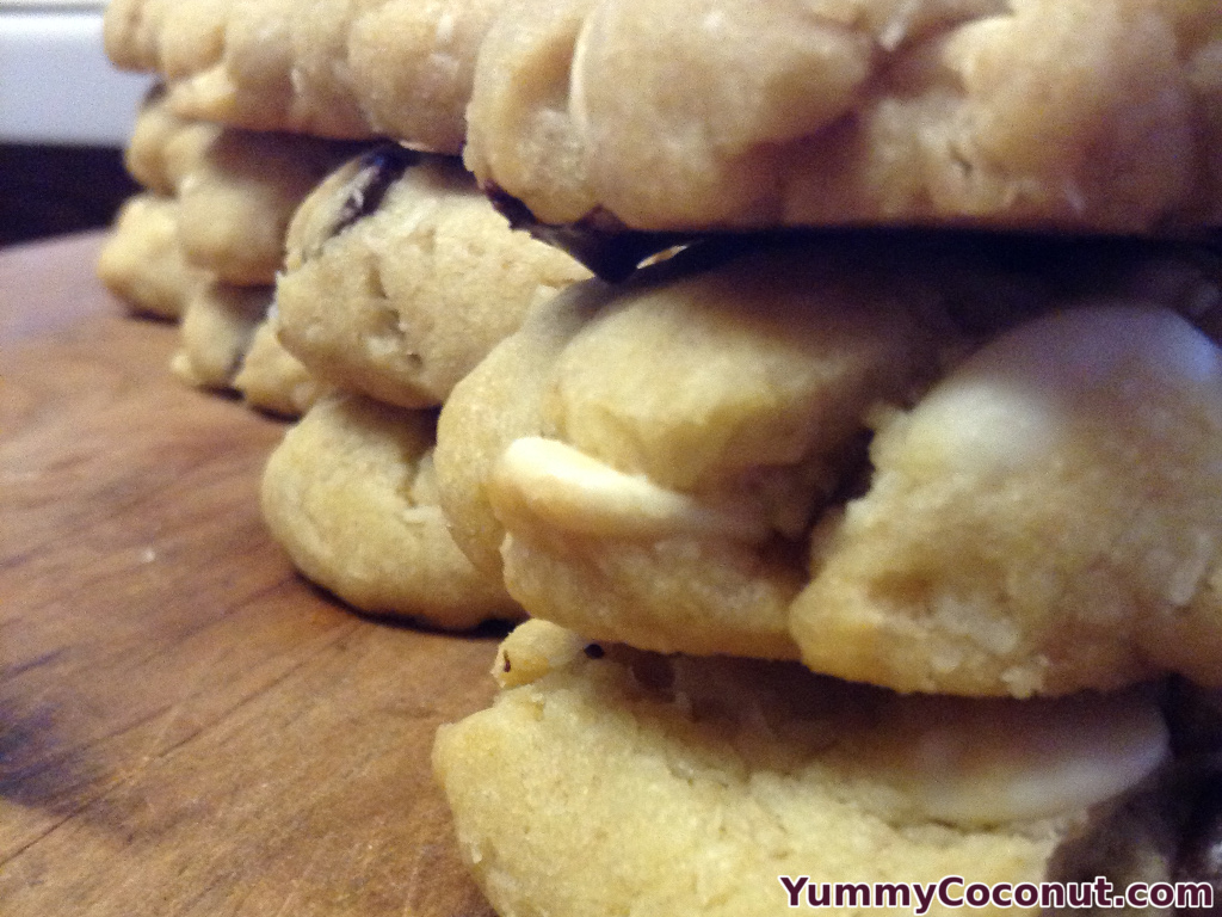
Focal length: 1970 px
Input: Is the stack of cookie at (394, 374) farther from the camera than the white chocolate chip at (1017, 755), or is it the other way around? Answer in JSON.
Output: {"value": "stack of cookie"}
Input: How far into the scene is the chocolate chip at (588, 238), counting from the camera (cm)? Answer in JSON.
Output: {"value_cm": 9}
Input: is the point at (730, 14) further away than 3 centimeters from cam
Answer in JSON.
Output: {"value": true}
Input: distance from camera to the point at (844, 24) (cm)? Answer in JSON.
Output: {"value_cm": 7}
